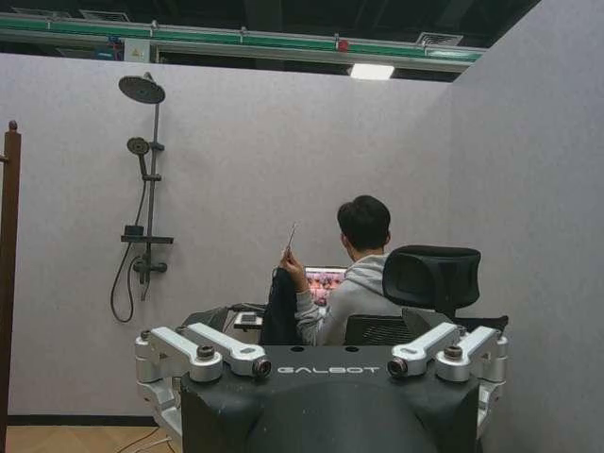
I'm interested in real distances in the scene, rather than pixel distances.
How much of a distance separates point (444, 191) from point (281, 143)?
1077 millimetres

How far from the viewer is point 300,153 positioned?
2307mm

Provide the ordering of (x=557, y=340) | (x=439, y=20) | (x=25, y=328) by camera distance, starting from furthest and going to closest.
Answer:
(x=439, y=20) → (x=25, y=328) → (x=557, y=340)

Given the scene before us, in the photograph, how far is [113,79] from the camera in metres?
2.253

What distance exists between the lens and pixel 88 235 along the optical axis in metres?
2.213

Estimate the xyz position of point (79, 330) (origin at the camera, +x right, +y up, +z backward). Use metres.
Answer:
(-1.313, -0.616, -2.189)

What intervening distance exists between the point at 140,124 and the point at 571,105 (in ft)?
7.214

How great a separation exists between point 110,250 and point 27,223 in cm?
52.2

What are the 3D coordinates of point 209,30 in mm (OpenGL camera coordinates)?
(-964, 2134, -3943)

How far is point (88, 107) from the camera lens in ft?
7.345

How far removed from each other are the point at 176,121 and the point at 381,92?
1.308 metres

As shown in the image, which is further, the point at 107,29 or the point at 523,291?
the point at 107,29

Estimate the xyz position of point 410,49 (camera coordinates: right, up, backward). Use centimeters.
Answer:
(124.4, 199.7, -408.4)

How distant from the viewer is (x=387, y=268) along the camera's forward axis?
0.965 metres

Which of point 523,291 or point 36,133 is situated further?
point 36,133

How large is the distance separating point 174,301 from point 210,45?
2.993m

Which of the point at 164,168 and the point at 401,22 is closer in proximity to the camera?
the point at 164,168

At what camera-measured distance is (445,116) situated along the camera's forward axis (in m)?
2.370

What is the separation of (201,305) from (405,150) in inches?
62.93

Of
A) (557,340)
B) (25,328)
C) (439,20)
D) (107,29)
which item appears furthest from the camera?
(439,20)

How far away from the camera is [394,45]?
4.063m

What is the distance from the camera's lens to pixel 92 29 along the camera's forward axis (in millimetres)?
3918

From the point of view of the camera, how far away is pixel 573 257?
4.441 ft
